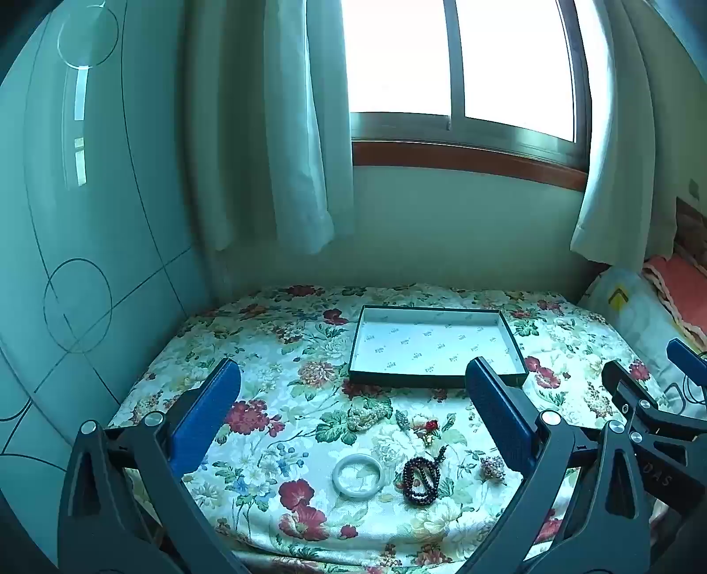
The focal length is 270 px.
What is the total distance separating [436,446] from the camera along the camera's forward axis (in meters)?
0.336

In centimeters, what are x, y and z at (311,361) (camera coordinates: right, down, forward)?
(-8.0, 14.9, 51.4)

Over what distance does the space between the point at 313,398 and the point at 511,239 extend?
74.2 centimetres

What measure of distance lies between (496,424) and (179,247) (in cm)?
85.8

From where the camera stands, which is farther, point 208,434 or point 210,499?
point 210,499

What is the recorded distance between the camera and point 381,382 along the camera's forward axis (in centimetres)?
44.6

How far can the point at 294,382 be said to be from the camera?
0.464m

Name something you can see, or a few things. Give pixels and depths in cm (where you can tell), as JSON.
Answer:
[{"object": "beaded bracelet", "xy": [420, 479]}, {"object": "tray", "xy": [510, 342], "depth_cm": 49.8}]

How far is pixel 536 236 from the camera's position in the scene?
2.429ft

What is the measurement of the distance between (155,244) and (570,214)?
1.285 meters

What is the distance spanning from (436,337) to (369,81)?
2.605 feet

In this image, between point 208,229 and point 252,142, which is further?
point 208,229

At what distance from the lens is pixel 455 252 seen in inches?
31.38

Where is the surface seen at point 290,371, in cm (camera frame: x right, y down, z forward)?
(-11.7, 16.3, 49.0)

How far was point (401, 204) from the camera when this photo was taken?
748mm

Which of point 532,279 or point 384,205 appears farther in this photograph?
point 532,279

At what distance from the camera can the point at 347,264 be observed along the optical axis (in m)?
0.840

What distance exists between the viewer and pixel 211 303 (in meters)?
0.886
